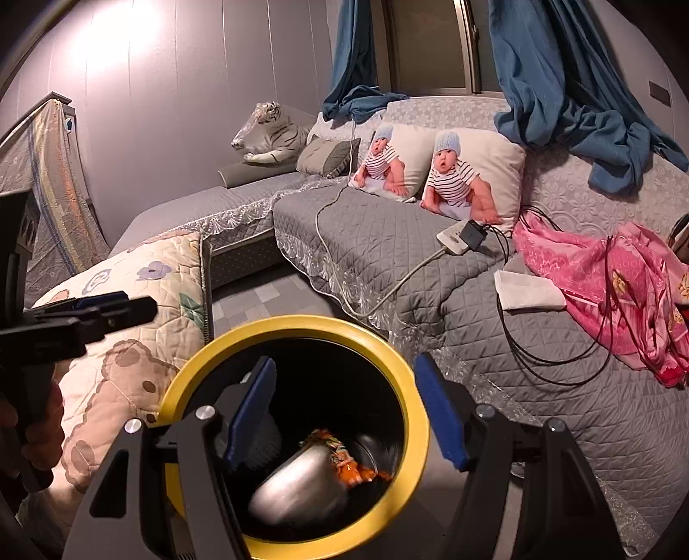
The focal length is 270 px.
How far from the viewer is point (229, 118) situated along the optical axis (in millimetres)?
1618

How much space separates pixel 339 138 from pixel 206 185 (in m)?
1.130

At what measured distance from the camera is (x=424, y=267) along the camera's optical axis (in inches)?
22.99

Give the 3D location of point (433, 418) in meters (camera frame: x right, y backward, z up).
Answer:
(0.034, -0.090, -0.048)

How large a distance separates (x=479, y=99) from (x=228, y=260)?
1.457 metres

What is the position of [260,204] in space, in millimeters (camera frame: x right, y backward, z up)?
(-416, -1211, 440)

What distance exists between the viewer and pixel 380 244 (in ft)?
2.262

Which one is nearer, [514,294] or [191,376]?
[191,376]

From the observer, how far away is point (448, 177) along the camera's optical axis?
0.834 metres

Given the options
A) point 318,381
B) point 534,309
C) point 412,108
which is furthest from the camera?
point 412,108

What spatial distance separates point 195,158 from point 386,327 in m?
1.976

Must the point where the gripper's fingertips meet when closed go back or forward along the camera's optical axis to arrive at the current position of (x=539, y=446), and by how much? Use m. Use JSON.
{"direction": "back", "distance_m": 0.072}

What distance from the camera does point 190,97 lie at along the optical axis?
4.403 feet

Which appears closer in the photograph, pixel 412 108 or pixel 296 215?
pixel 296 215

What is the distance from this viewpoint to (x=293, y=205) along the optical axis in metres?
1.060

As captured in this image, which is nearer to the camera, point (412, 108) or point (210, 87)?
point (412, 108)

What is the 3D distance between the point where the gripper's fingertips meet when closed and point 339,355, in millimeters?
178

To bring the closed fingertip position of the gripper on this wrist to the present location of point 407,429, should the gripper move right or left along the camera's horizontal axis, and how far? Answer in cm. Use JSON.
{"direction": "right", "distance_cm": 5.2}

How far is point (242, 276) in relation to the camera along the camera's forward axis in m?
1.370

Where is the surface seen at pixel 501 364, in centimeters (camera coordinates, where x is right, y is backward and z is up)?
(29.4, -42.0, -13.3)

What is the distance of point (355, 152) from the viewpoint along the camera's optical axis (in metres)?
1.447

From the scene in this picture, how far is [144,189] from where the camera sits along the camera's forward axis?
1504mm

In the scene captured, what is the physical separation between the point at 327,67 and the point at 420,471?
2.736 m

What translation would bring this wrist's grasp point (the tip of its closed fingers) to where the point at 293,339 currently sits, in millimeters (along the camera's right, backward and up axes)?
(-64, -187, -20)

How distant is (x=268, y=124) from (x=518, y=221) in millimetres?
1757

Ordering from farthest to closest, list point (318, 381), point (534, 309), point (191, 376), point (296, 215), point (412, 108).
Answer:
point (412, 108)
point (296, 215)
point (534, 309)
point (318, 381)
point (191, 376)

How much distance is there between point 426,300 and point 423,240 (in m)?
0.230
